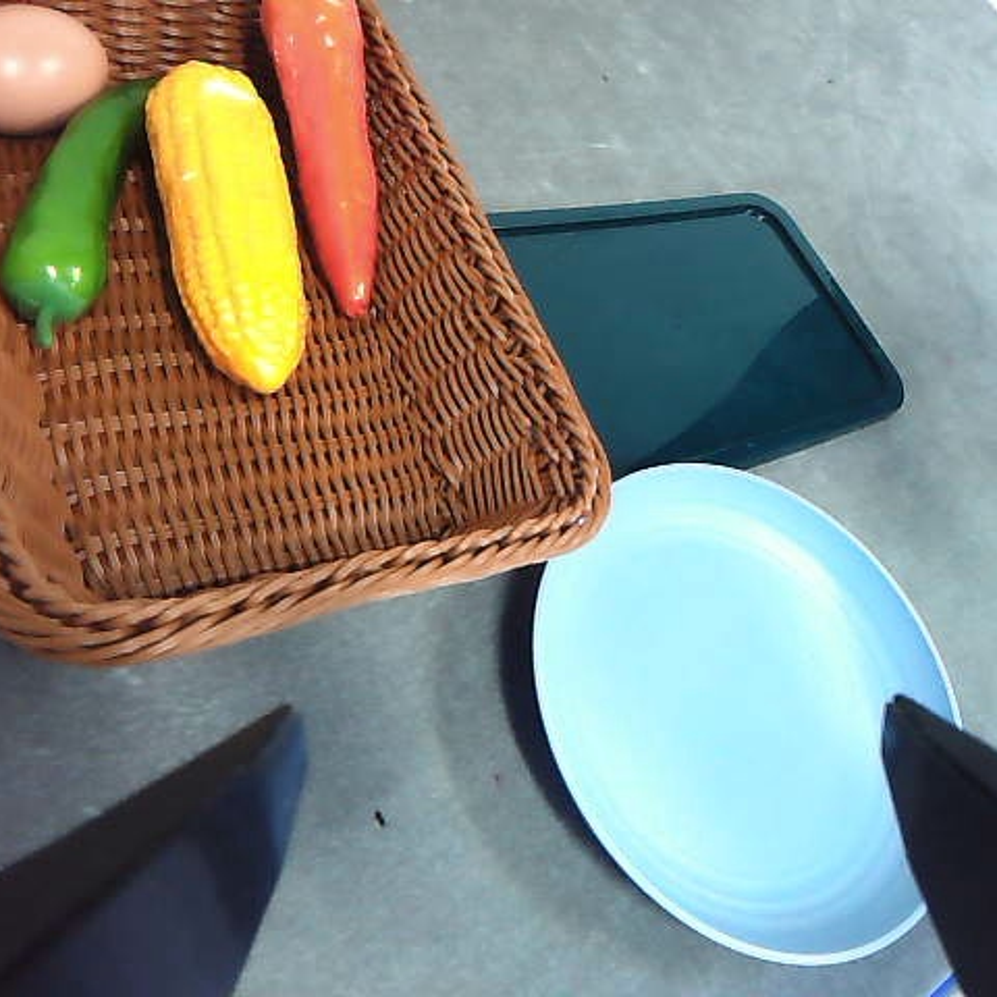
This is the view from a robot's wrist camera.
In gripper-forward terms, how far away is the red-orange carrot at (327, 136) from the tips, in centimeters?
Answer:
30 centimeters in the pointing direction.
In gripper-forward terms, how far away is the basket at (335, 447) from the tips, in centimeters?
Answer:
24 centimeters in the pointing direction.
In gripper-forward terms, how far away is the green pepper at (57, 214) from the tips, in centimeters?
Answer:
23 centimeters in the pointing direction.
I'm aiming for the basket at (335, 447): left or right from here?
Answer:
The answer is left.
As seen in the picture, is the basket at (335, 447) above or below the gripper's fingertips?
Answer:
In the picture, the basket at (335, 447) is above the gripper's fingertips.
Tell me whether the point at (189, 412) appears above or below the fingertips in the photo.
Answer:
The point at (189, 412) appears above the fingertips in the photo.
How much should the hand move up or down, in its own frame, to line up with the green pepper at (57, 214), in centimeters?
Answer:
Move 5 centimeters up.
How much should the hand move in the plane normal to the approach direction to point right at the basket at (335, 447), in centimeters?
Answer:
It's 10 centimeters left and 4 centimeters down.
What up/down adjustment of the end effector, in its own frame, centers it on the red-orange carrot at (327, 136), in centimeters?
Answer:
Move 7 centimeters up.
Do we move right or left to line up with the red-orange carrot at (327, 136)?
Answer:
Left, I think.
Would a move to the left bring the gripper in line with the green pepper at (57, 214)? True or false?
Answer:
True
